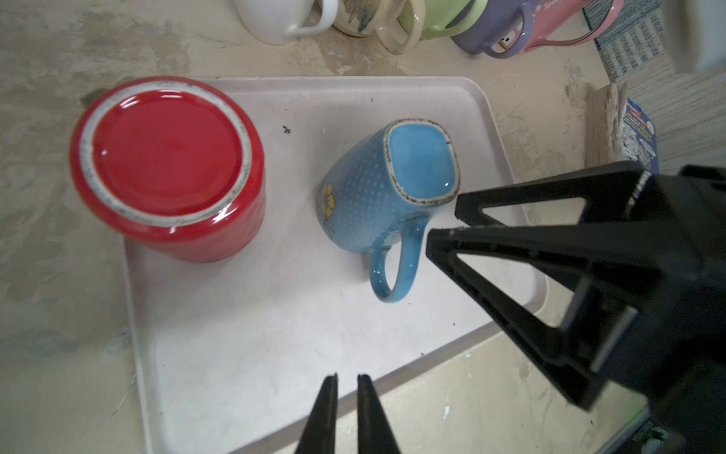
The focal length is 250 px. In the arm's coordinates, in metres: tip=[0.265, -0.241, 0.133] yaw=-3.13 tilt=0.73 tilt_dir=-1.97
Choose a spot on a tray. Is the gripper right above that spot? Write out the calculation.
Tray: pixel (245, 327)
Going straight down, the gripper lands at: (303, 315)
Offset right in the picture ≈ -0.042 m
Offset up in the picture ≈ -0.006 m
Picture right, in the arm's axes = (cos(yaw), sin(yaw)) = (cos(-3.13), sin(-3.13)) = (-1.000, -0.012)
Picture up, in the arm's axes = (-sin(yaw), cos(yaw)) = (0.012, -1.000)
Move = offset right × picture right + offset up × picture up = -0.042 × (-1.000, -0.012) + (-0.006) × (0.012, -1.000) = (0.042, 0.007) m
Goal = tip + move = (0.265, -0.241) + (0.042, 0.007) = (0.307, -0.234) m
Distance to move = √(0.042² + 0.007²) = 0.043 m
Lined up (within 0.02 m)? 0.043 ≥ 0.02, so no
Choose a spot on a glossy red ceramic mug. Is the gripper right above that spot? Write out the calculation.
Glossy red ceramic mug: pixel (167, 158)
Going straight down, the gripper lands at: (303, 315)
Offset right in the picture ≈ -0.074 m
Offset up in the picture ≈ 0.078 m
Picture right, in the arm's axes = (cos(yaw), sin(yaw)) = (cos(-3.13), sin(-3.13)) = (-1.000, -0.012)
Picture up, in the arm's axes = (-sin(yaw), cos(yaw)) = (0.012, -1.000)
Move = offset right × picture right + offset up × picture up = -0.074 × (-1.000, -0.012) + 0.078 × (0.012, -1.000) = (0.075, -0.077) m
Goal = tip + move = (0.265, -0.241) + (0.075, -0.077) = (0.340, -0.318) m
Distance to move = √(0.075² + (-0.077)²) = 0.107 m
Lined up (within 0.02 m)? 0.107 ≥ 0.02, so no
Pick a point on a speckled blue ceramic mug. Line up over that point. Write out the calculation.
Speckled blue ceramic mug: pixel (387, 186)
Going straight down, the gripper lands at: (303, 315)
Offset right in the picture ≈ 0.030 m
Offset up in the picture ≈ 0.075 m
Picture right, in the arm's axes = (cos(yaw), sin(yaw)) = (cos(-3.13), sin(-3.13)) = (-1.000, -0.012)
Picture up, in the arm's axes = (-sin(yaw), cos(yaw)) = (0.012, -1.000)
Move = offset right × picture right + offset up × picture up = 0.030 × (-1.000, -0.012) + 0.075 × (0.012, -1.000) = (-0.029, -0.075) m
Goal = tip + move = (0.265, -0.241) + (-0.029, -0.075) = (0.236, -0.316) m
Distance to move = √((-0.029)² + (-0.075)²) = 0.080 m
Lined up before the move (within 0.02 m)? 0.080 ≥ 0.02, so no
